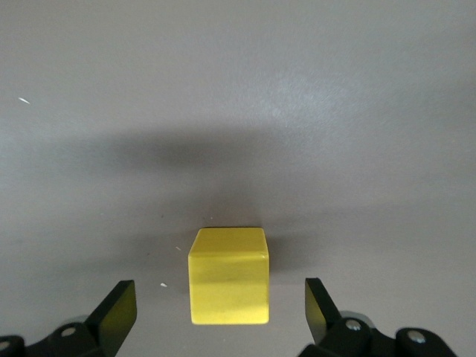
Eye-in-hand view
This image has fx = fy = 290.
Before I do anything, I need to know how wide the block is. I need it in inches.
2
Let me know the depth of the block. I need it in inches.
7
